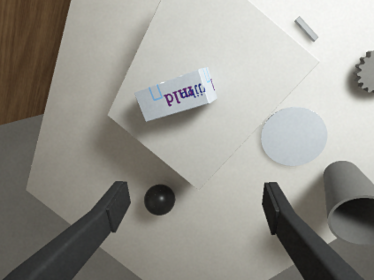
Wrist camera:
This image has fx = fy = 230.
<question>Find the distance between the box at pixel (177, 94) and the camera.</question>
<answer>0.242 metres</answer>
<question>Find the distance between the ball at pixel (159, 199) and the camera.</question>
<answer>0.409 metres</answer>
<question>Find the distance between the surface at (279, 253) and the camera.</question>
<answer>0.414 metres</answer>
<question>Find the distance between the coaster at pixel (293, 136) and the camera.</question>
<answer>0.332 metres</answer>
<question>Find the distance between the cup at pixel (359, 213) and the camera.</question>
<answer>0.276 metres</answer>
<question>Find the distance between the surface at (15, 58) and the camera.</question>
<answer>0.677 metres</answer>
